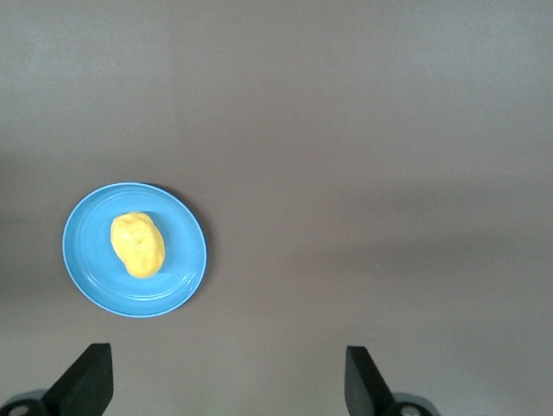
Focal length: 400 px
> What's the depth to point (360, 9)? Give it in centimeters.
about 50.0 cm
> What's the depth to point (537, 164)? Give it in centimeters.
about 55.8 cm
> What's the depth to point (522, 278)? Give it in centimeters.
about 59.6 cm
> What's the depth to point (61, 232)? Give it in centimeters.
about 54.8 cm
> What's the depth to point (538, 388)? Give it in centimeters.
about 64.0 cm
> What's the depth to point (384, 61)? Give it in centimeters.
about 51.6 cm
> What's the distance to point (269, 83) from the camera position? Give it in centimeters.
about 51.5 cm
